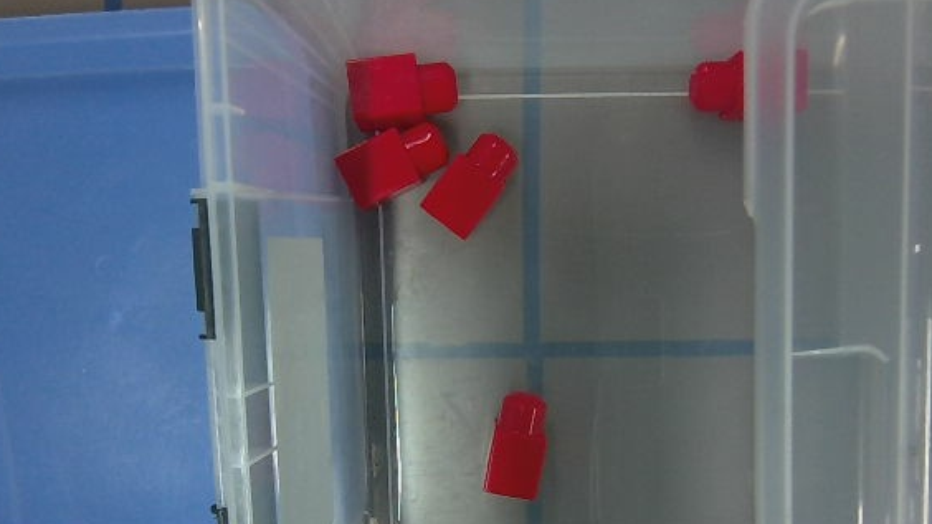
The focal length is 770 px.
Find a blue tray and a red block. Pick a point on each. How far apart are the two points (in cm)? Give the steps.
Blue tray: pixel (85, 488), depth ≈ 47.1 cm
Red block: pixel (466, 190), depth ≈ 41.1 cm
Gap in the image plane ≈ 29.1 cm
Depth gap = 47.1 − 41.1 = 6.0 cm
Straight-line distance = √(gap in the image plane² + depth gap²) = √(29.1² + 6.0²) = 29.7 cm
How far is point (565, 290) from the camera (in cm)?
45.4
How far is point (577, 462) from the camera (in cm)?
47.0
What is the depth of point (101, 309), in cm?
45.4
